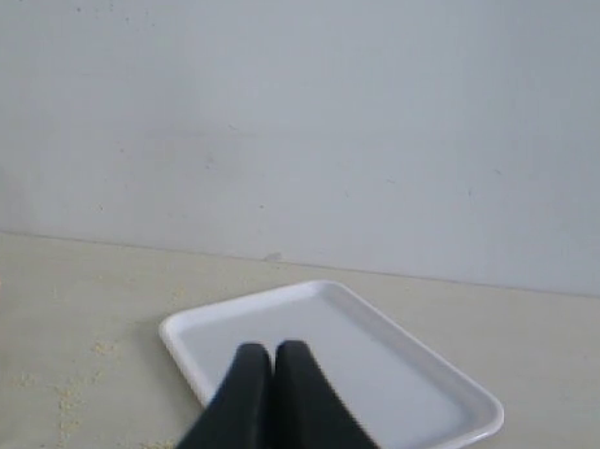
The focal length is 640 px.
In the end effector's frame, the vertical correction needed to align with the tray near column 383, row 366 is 0.23 metres down.
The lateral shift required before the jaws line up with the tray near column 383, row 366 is 0.09 metres to the right.
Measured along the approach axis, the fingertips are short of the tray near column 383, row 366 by 0.35 metres.
